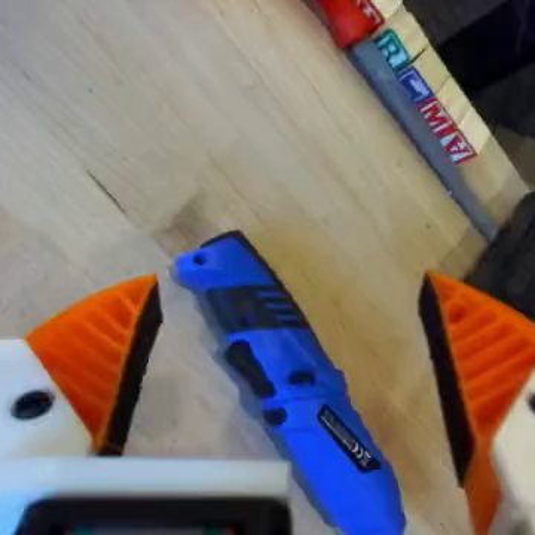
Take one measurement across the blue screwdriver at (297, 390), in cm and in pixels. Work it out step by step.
Actual size ≈ 4.8 cm
Edge pixels: (260, 415), (333, 367)
Apparent size = √((333 - 260)² + (415 - 367)²) = 87 px
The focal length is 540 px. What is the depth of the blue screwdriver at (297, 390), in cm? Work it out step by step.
Depth = focal length × actual size / apparent size = 540 × 4.8 / 87 = 29.8 cm
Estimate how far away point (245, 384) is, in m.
0.32
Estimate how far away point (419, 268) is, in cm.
41.2
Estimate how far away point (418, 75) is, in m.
0.41
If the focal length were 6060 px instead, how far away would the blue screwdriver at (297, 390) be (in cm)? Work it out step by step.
Depth = focal length × actual size / apparent size = 6060 × 4.8 / 87 = 334.3 cm
